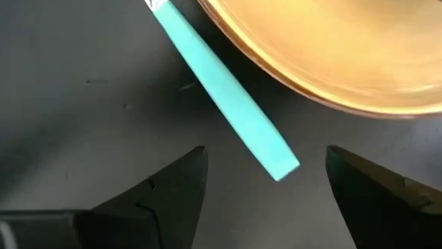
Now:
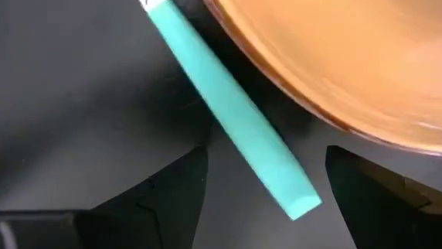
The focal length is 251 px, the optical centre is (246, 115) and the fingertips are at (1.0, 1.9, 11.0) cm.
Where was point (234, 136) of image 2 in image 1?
[226, 111]
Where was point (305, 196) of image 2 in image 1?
[286, 159]
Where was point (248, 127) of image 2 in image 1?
[238, 106]
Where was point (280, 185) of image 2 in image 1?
[265, 152]
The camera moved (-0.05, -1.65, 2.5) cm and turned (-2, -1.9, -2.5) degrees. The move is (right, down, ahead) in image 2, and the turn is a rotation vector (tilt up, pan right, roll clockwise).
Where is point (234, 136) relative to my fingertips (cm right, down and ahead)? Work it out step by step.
Match in image 1: (226, 111)
Lens distortion: small
Without the rotation = (226, 111) rotated by (2, 1.9, 2.5) degrees = (235, 102)
Parallax in y = 102 - 136 = -34 px
Pixels from centre = 102 - 115 = -13 px
Depth = (focal length * move down - pixels from centre * move ahead) / parallax = (251 * (-1.65) - (-13) * 2.5) / (-34) = (-414.15 - (-32.5)) / (-34) = -381.65 / (-34) = 11.2 cm
Right of the camera = (x - centre x) * depth / focal length = (234 - 246) * 11.2 / 251 = -0.5 cm
Down from the camera = (y - centre y) * depth / focal length = (136 - 115) * 11.2 / 251 = 0.9 cm
Offset = (right, down, depth) - fingertips = (-0.5, 0.9, 11.2) - (1.0, 1.9, 11.0) = (-1.5, -1.0, 0.2) cm
Is that point where the fingertips would close? maybe
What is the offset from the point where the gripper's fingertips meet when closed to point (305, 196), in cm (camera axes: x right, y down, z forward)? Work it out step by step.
Match in image 1: (286, 159)
Lens distortion: small
Without the rotation = (286, 159) rotated by (2, 1.9, 2.5) degrees = (293, 152)
Parallax in y = 152 - 196 = -44 px
Pixels from centre = 152 - 115 = 37 px
Depth = (focal length * move down - pixels from centre * move ahead) / parallax = (251 * (-1.65) - 37 * 2.5) / (-44) = (-414.15 - 92.5) / (-44) = -506.65 / (-44) = 11.5 cm
Right of the camera = (x - centre x) * depth / focal length = (305 - 246) * 11.5 / 251 = 2.7 cm
Down from the camera = (y - centre y) * depth / focal length = (196 - 115) * 11.5 / 251 = 3.7 cm
Offset = (right, down, depth) - fingertips = (2.7, 3.7, 11.5) - (1.0, 1.9, 11.0) = (1.7, 1.8, 0.5) cm
Is that point where the fingertips would close? no
